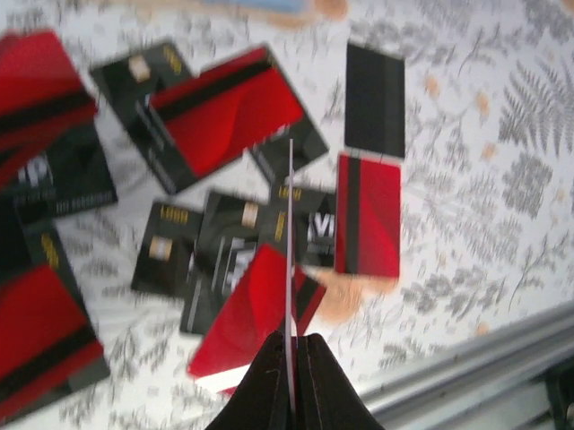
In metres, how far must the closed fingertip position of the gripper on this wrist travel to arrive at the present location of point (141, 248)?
0.144

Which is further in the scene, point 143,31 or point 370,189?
point 370,189

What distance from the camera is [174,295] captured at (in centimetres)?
21.6

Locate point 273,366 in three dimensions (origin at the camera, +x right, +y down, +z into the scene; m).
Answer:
(-0.002, 0.029, 0.073)

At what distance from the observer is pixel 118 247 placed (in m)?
0.209

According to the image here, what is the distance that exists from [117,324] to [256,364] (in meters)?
0.156

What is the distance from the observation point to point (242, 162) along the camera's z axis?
242 mm

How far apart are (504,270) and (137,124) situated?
0.301 m

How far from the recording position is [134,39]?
0.743 ft

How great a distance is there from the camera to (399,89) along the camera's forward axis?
30.2 centimetres

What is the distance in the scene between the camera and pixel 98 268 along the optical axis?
204mm

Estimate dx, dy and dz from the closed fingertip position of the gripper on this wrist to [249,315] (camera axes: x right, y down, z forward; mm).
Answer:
(-25, 26, 136)

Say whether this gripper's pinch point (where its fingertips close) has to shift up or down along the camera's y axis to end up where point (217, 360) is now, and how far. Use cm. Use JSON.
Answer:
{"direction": "down", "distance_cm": 4.9}

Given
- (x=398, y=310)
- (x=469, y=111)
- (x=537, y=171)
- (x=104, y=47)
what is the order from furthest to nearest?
(x=537, y=171), (x=469, y=111), (x=398, y=310), (x=104, y=47)

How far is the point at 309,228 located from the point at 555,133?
289 mm

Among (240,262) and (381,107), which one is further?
(381,107)

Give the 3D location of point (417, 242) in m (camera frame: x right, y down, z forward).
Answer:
(0.098, 0.020, 0.289)

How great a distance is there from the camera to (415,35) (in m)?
0.317

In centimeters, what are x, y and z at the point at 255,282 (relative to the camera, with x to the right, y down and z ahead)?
(-1.9, 4.1, 23.5)

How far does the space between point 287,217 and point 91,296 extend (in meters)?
0.119

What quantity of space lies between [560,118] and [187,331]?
0.399m

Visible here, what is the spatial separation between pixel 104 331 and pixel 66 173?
3.35 inches

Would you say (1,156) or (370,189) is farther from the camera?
(370,189)

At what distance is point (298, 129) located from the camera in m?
0.261

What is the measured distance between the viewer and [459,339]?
0.960ft

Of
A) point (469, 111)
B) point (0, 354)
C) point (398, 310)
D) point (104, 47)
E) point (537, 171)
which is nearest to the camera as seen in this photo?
point (0, 354)

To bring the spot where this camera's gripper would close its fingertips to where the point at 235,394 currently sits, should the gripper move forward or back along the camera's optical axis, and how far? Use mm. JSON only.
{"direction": "back", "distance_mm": 31}
